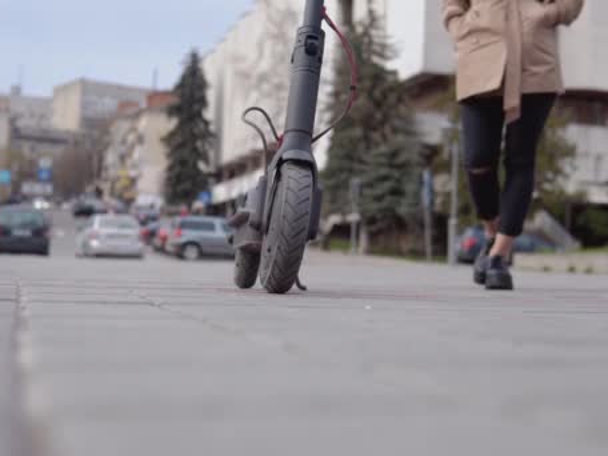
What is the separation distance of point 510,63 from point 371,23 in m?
38.3

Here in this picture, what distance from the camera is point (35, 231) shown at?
2620 cm

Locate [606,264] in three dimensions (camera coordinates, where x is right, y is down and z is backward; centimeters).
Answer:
(566, 69, -1656)

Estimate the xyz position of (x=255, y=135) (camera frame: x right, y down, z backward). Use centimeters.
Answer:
(-309, -588, -5561)

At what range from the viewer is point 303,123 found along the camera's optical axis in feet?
14.3

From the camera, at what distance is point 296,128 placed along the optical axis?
4348mm

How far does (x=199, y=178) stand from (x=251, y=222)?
2728 inches

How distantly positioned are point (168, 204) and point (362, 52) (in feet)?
116

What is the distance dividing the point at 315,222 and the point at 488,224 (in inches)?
88.1

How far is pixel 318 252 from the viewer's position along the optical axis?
39.9 m

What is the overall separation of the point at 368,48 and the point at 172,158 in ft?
114

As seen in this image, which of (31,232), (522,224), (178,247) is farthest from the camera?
(178,247)

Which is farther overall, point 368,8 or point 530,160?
point 368,8

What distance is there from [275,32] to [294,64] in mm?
52476

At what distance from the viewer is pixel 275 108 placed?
5245cm

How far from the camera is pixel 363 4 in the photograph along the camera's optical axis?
4985 cm

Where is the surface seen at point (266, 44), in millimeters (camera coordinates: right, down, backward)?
(-2759, -13302, -63616)

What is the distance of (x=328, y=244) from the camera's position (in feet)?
146

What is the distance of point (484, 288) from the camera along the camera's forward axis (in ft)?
18.4

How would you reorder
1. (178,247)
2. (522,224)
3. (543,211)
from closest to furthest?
(522,224)
(178,247)
(543,211)

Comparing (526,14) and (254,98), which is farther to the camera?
(254,98)

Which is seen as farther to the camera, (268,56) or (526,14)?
(268,56)

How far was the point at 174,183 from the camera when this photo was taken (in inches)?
2901
